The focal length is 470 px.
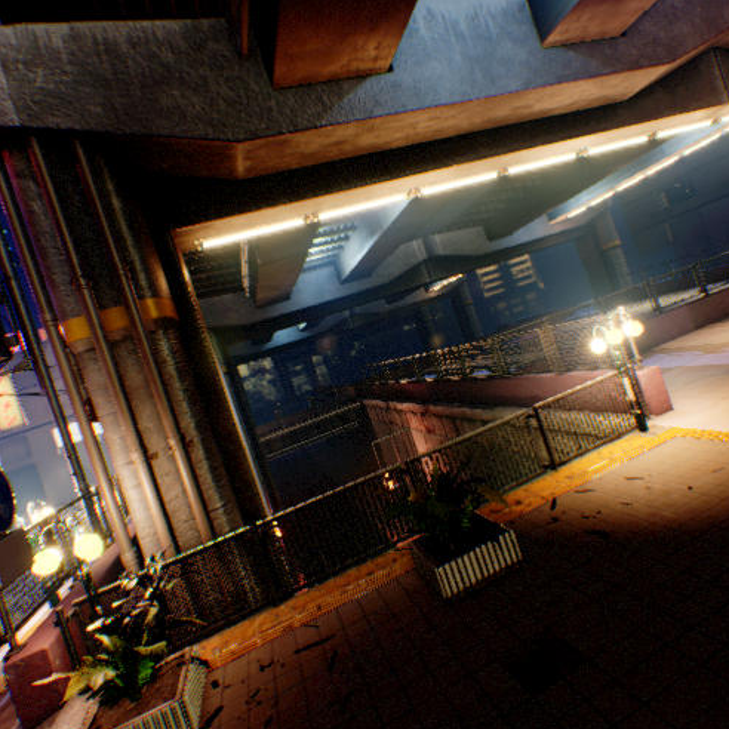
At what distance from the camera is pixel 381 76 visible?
8.07 metres

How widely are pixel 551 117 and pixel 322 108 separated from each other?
5.93 metres

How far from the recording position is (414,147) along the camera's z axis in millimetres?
9695

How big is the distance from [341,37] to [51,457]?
39.6 meters

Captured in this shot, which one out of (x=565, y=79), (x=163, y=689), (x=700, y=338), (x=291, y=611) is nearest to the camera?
(x=163, y=689)

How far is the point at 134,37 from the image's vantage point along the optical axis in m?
7.19

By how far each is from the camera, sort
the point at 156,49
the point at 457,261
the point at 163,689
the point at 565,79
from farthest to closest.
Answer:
1. the point at 457,261
2. the point at 565,79
3. the point at 156,49
4. the point at 163,689

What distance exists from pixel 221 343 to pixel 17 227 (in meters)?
22.4

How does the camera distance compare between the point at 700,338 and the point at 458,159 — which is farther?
the point at 700,338

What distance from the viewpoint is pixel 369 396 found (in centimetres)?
3127

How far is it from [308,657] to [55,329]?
6.14 meters

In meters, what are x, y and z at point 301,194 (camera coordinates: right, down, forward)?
(-1.20, -3.31, 9.11)

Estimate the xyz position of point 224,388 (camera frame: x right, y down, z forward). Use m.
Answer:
(-2.47, 0.41, 8.63)

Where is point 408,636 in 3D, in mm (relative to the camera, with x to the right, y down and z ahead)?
(488, 2913, 5241)

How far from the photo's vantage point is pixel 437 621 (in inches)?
209

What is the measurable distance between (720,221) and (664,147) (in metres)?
19.1

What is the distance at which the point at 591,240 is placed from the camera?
3659 centimetres

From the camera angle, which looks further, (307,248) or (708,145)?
(708,145)

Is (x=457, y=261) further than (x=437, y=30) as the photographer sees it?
Yes

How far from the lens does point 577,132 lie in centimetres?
1067

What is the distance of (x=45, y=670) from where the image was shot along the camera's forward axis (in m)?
6.38

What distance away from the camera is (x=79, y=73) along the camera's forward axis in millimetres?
6992

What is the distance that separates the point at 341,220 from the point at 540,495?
1686cm
